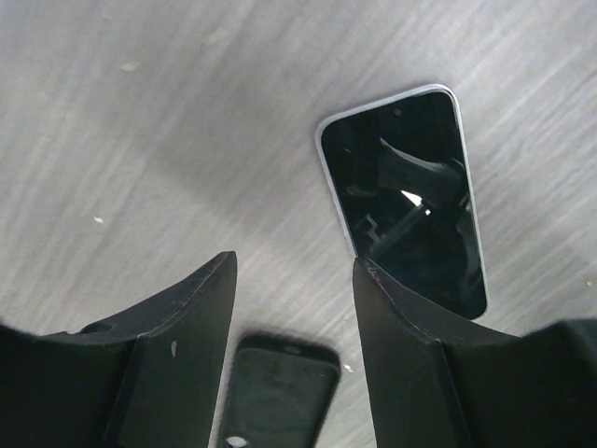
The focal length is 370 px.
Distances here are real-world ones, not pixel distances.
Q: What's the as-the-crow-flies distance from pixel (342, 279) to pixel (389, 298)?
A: 13.1 centimeters.
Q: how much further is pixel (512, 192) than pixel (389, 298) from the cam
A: 10.1 centimeters.
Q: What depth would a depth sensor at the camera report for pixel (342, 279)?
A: 22.9 centimeters.
